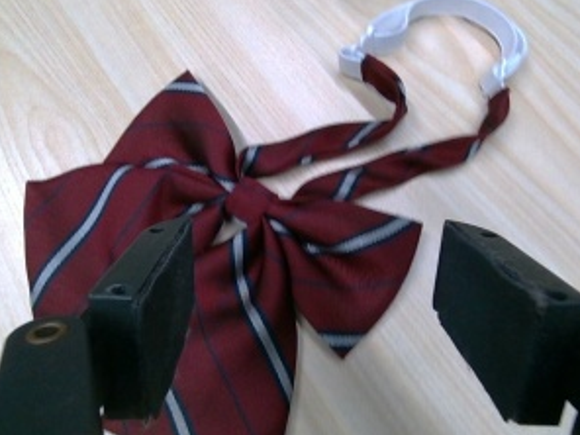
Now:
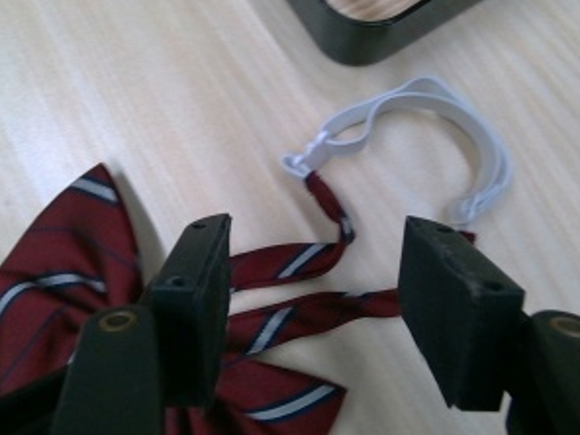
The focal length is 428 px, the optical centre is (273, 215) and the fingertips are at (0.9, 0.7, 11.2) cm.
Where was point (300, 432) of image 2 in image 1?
[386, 258]
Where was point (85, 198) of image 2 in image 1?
[173, 102]
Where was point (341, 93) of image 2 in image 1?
[376, 11]
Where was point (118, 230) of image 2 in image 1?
[206, 124]
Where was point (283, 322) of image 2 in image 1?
[357, 178]
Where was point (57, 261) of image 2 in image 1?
[155, 150]
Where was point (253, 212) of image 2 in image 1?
[317, 103]
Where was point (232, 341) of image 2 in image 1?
[316, 196]
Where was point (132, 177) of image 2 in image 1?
[210, 85]
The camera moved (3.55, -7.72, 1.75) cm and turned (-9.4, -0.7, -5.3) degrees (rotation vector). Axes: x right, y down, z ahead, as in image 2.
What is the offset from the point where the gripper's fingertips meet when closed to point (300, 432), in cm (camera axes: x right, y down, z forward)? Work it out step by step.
In image 1: (386, 258)
Lens distortion: small
Without the rotation = (386, 258) rotated by (9.4, 0.7, 5.3) degrees = (390, 198)
Disparity in y = 198 − 432 = -234 px
Pixels from centre = 198 − 215 = -17 px
Depth = (focal length × move down − pixels from centre × move ahead) ÷ disparity = (428 × (-7.72) − (-17) × 1.75) ÷ (-234) = (-3304.16 − (-29.75)) ÷ (-234) = -3274.41 ÷ (-234) = 14.0 cm
Right of the camera = (x − centre x) × depth ÷ focal length = (300 − 273) × 14.0 ÷ 428 = 0.9 cm
Down from the camera = (y − centre y) × depth ÷ focal length = (432 − 215) × 14.0 ÷ 428 = 7.1 cm
From the fingertips = (right, down, depth) − fingertips = (0.9, 7.1, 14.0) − (0.9, 0.7, 11.2) = (0.0, 6.4, 2.8) cm
Between the fingers? no
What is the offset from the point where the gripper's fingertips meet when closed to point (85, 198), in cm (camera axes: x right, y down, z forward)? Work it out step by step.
In image 1: (173, 102)
Lens distortion: small
Without the rotation = (173, 102) rotated by (9.4, 0.7, 5.3) degrees = (187, 14)
Disparity in y = 14 − 198 = -184 px
Pixels from centre = 14 − 215 = -201 px
Depth = (focal length × move down − pixels from centre × move ahead) ÷ disparity = (428 × (-7.72) − (-201) × 1.75) ÷ (-184) = (-3304.16 − (-351.75)) ÷ (-184) = -2952.41 ÷ (-184) = 16.0 cm
Right of the camera = (x − centre x) × depth ÷ focal length = (85 − 273) × 16.0 ÷ 428 = -7.0 cm
Down from the camera = (y − centre y) × depth ÷ focal length = (198 − 215) × 16.0 ÷ 428 = -0.6 cm
From the fingertips = (right, down, depth) − fingertips = (-7.0, -0.6, 16.0) − (0.9, 0.7, 11.2) = (-7.9, -1.3, 4.8) cm
Between the fingers? no
